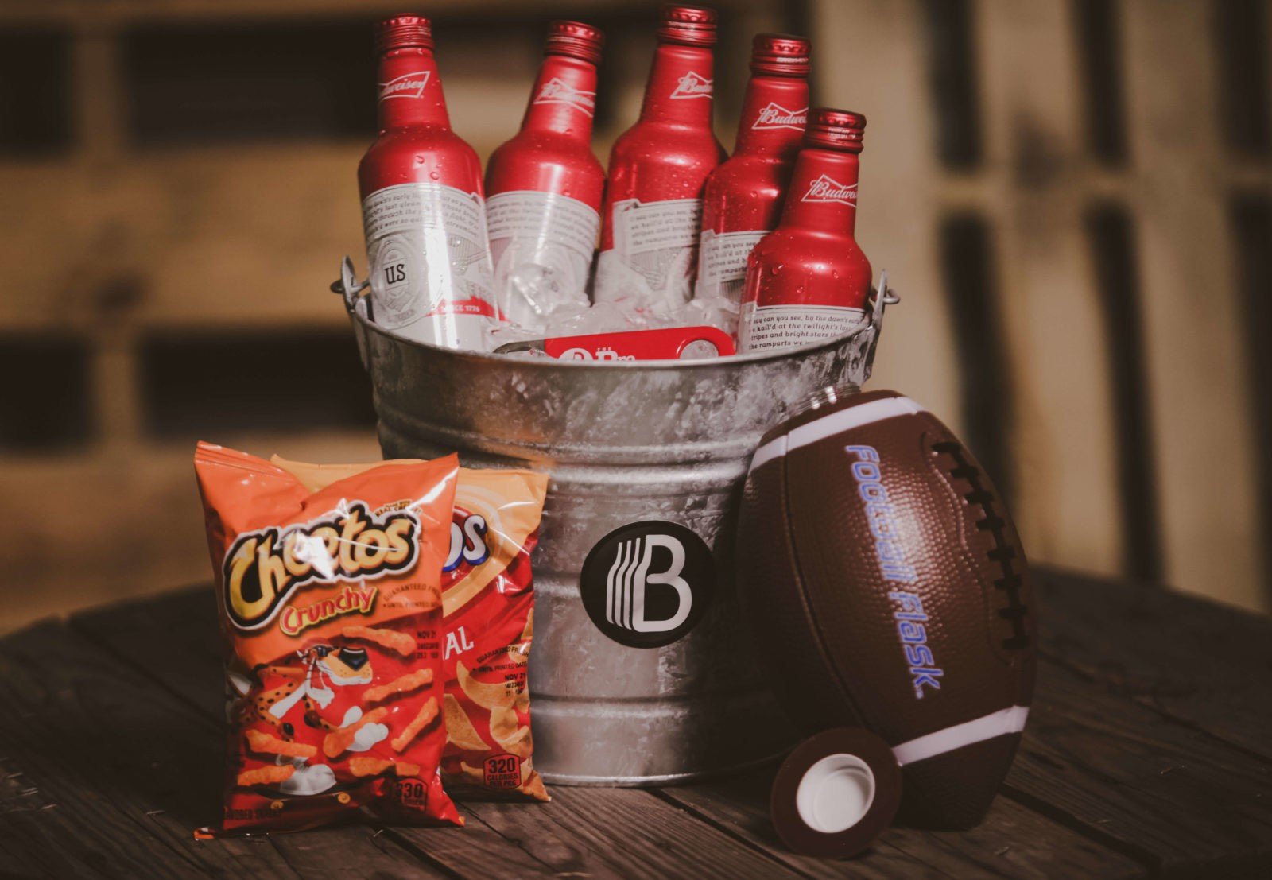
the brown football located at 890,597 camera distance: 94 cm
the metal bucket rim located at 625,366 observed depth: 98 cm
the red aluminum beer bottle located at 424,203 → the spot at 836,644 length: 32 cm
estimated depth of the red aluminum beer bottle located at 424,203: 107 cm
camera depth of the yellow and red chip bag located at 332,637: 95 cm
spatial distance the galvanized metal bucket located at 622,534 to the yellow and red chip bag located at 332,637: 15 cm
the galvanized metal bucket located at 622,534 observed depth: 101 cm
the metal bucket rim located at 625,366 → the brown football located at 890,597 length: 16 cm
